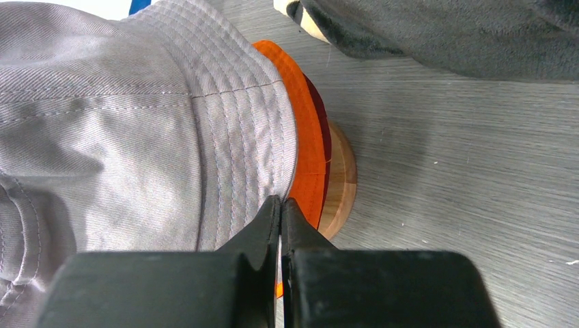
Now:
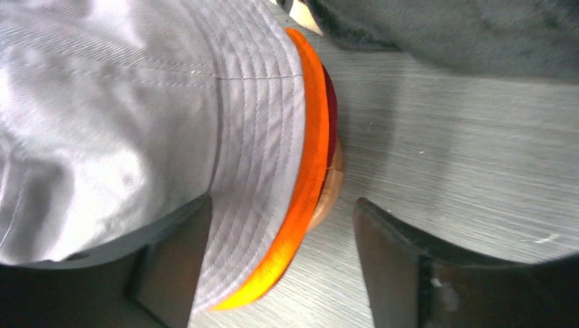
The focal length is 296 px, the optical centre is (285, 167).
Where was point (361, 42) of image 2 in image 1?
[369, 49]
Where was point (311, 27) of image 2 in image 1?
[321, 37]
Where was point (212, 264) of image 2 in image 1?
hidden
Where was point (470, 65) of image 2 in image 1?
[480, 71]
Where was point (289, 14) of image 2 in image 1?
[301, 25]
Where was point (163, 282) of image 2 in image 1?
on the gripper
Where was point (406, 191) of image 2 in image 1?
[420, 204]
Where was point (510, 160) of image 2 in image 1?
[534, 170]
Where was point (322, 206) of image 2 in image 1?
[334, 219]
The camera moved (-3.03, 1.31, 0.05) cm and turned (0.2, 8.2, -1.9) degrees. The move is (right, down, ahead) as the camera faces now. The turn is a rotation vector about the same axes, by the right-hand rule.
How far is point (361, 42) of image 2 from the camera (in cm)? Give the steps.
Match in image 1: (369, 49)
Lens distortion: small
Corrected for the turn = (369, 49) rotated by (-0.2, -8.2, 1.9) degrees = (328, 56)
Disparity in x = 328 - 361 = -33 px
Pixels from centre = 328 - 285 = 43 px
Depth = (focal length × move right - pixels from centre × move ahead) / disparity = (296 × (-3.03) - 43 × 0.05) / (-33) = (-896.88 - 2.15) / (-33) = -899.03 / (-33) = 27.2 cm
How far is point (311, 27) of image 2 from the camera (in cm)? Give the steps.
Match in image 1: (321, 37)
Lens distortion: small
Corrected for the turn = (321, 37) rotated by (-0.2, -8.2, 1.9) degrees = (283, 40)
Disparity in x = 283 - 311 = -28 px
Pixels from centre = 283 - 285 = -2 px
Depth = (focal length × move right - pixels from centre × move ahead) / disparity = (296 × (-3.03) - (-2) × 0.05) / (-28) = (-896.88 - (-0.1)) / (-28) = -896.78 / (-28) = 32.0 cm
